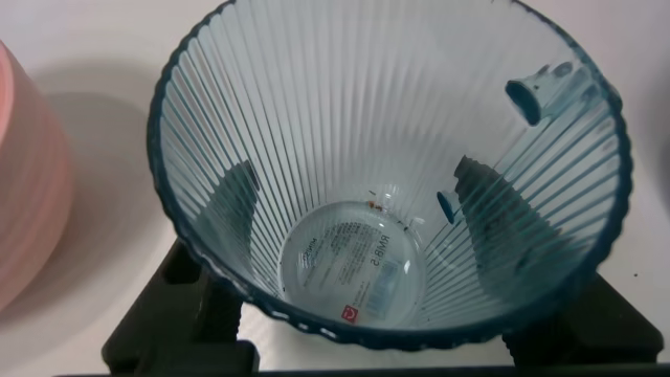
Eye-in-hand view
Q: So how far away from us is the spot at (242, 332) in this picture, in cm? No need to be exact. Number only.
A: 14
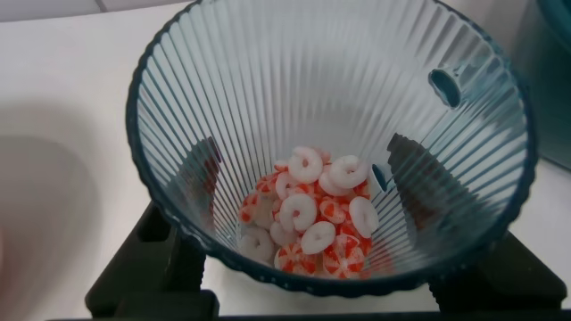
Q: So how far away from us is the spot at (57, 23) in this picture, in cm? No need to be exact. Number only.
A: 25
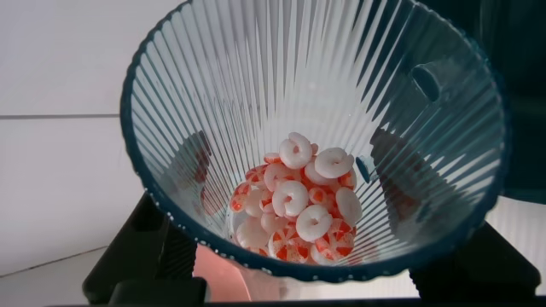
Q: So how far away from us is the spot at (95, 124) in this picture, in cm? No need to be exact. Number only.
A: 36
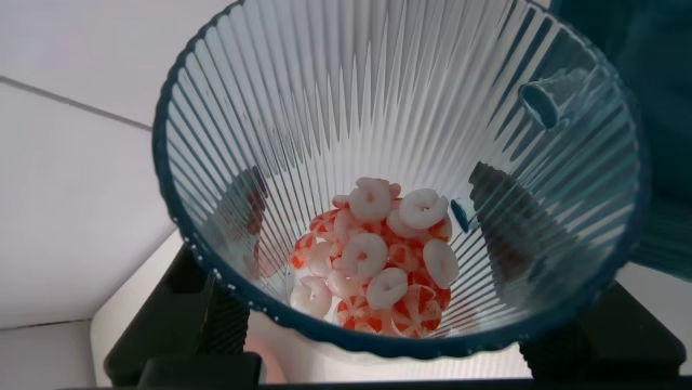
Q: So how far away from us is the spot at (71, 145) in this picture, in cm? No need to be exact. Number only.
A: 32
